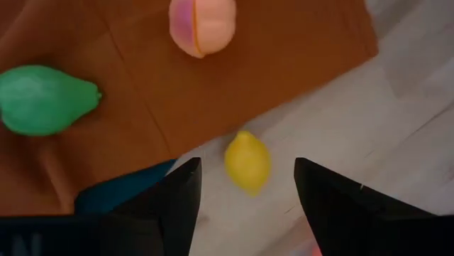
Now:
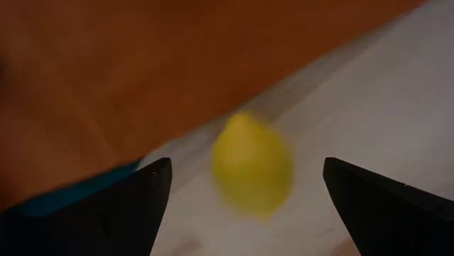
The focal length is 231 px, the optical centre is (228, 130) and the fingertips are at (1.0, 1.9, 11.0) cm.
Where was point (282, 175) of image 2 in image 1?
[265, 168]
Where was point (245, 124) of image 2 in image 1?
[247, 135]
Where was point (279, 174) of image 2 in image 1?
[263, 168]
